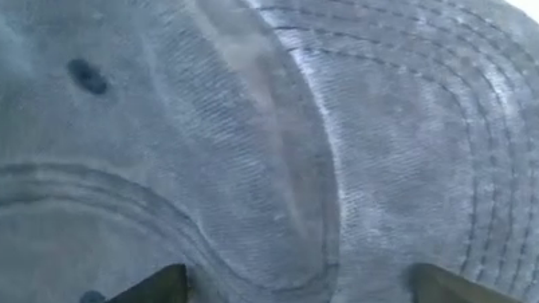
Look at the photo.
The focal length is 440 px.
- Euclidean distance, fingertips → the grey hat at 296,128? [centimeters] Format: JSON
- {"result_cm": 4.1}
